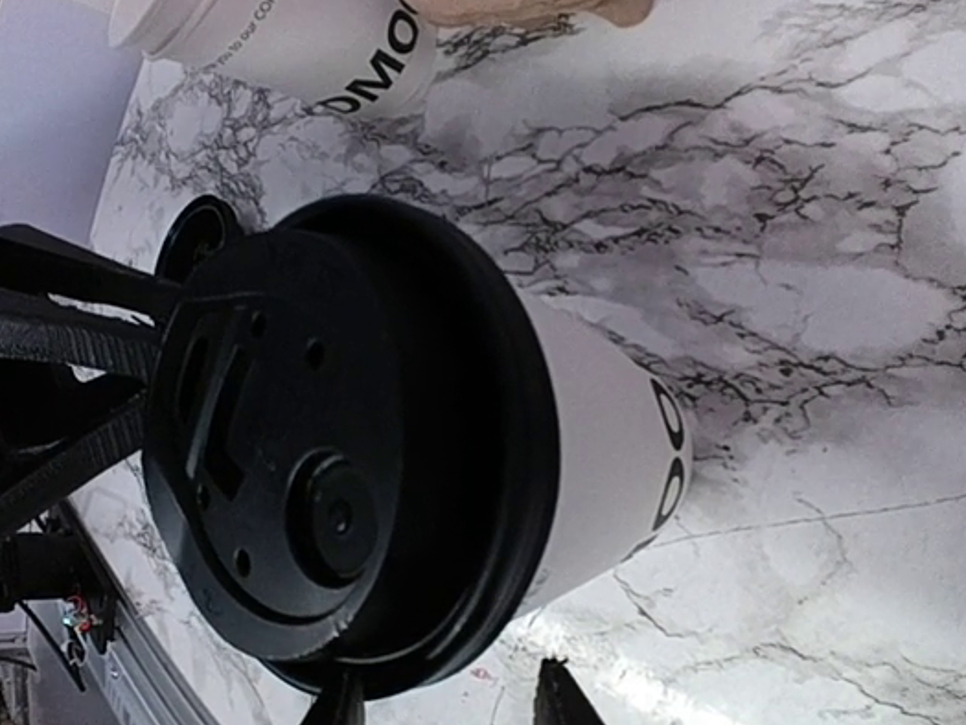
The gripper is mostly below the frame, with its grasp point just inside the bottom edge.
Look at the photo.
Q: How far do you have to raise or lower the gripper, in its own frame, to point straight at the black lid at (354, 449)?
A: 4.2 centimeters up
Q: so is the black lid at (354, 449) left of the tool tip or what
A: Yes
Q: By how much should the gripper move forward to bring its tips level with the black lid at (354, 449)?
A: 0.9 centimeters
